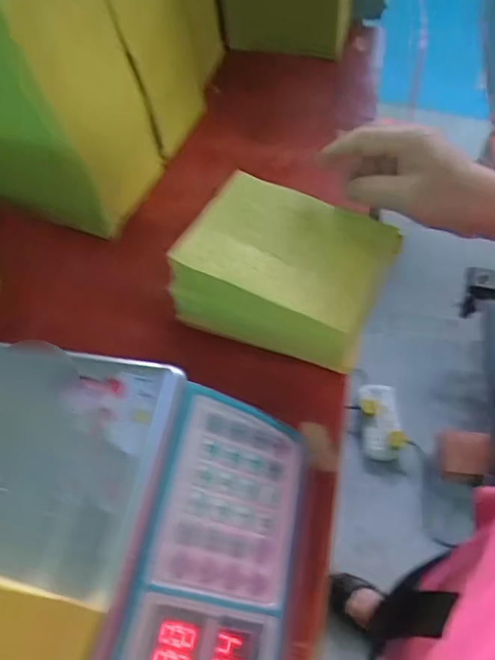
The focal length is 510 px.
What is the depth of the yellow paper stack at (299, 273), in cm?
43.4
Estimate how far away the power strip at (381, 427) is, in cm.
141.4
